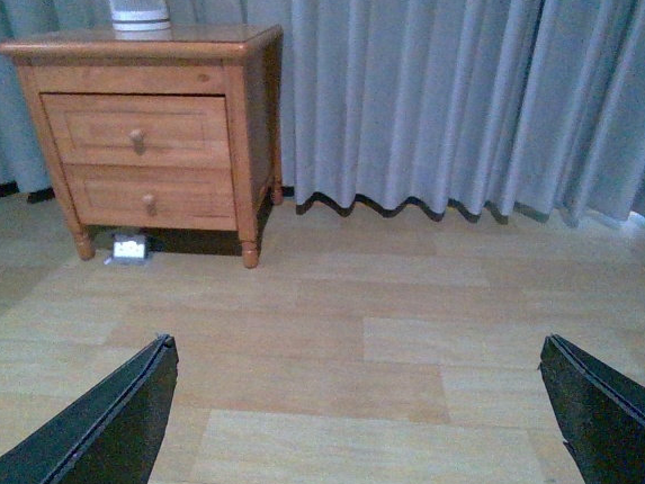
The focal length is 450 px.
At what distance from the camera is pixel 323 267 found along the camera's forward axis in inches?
43.69

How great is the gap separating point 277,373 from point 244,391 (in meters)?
0.070

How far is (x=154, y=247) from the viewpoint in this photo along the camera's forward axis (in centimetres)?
112.0

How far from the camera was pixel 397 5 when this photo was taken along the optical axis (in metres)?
0.936

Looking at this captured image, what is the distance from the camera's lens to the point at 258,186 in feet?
3.198

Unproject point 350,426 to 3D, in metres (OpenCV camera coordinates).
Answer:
(0.045, 0.295, 0.709)

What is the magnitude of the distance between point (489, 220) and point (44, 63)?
3.599ft

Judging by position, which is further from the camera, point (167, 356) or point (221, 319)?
point (221, 319)

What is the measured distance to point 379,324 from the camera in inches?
36.84

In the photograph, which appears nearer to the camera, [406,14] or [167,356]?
[167,356]

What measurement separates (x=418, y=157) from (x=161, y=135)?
0.561m

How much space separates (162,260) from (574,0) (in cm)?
106.4

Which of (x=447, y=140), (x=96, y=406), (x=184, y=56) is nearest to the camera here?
(x=96, y=406)

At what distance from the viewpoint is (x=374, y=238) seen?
3.911 ft

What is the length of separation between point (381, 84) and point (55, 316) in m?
0.848

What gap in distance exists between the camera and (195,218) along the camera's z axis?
942 millimetres

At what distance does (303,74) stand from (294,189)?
0.326m

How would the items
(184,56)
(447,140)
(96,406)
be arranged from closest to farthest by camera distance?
1. (96,406)
2. (184,56)
3. (447,140)

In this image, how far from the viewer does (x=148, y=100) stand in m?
0.853

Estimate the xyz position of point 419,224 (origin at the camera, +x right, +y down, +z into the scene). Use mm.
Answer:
(265, -47, 1235)

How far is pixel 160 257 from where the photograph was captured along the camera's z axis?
3.599 ft

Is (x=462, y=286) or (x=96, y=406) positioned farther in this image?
(x=462, y=286)

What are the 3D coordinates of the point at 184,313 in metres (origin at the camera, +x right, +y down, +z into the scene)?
(-0.297, 0.154, 0.955)
